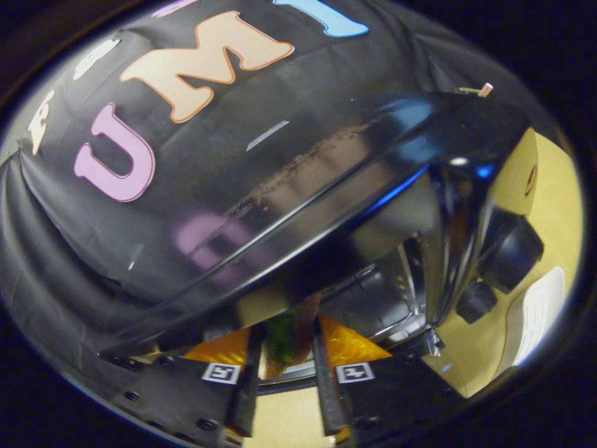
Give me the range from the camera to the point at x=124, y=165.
37.9 cm.
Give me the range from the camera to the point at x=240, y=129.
41.8 cm.
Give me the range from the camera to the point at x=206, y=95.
34.2 cm.
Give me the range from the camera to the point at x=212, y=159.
44.6 cm.
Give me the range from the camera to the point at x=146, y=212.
47.4 cm.
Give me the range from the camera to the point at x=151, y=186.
43.9 cm.
